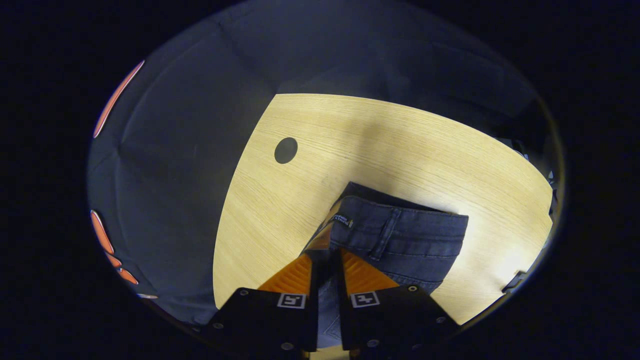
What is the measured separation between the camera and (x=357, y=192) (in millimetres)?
219

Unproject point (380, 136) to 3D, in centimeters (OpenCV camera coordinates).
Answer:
(9.0, -8.2, 22.3)

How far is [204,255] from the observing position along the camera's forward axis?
380mm

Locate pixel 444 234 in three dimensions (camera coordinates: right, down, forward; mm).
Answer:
(155, 71, 147)

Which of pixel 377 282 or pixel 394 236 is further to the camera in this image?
pixel 394 236

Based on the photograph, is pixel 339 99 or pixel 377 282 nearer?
pixel 377 282

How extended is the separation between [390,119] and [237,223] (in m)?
0.402

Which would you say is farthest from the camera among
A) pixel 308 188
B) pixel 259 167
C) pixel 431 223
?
pixel 259 167

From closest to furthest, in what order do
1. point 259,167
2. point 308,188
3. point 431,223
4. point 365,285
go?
point 365,285, point 431,223, point 308,188, point 259,167

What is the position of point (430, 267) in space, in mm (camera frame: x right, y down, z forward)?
(137, 119, 139)

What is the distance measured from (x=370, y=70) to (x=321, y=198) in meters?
0.554

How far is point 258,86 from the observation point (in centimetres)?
31.9

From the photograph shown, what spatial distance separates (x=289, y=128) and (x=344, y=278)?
0.309 meters

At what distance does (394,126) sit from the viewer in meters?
0.215

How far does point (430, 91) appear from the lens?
18.90 inches

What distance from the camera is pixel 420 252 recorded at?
0.503 ft

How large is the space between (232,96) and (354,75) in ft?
1.381

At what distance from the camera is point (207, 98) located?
23.6 centimetres

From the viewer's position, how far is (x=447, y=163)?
0.562ft

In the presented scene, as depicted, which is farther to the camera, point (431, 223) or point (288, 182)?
point (288, 182)

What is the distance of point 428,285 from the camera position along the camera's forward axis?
0.128 metres

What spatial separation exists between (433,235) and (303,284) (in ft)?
0.544

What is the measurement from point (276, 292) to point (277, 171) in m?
0.257
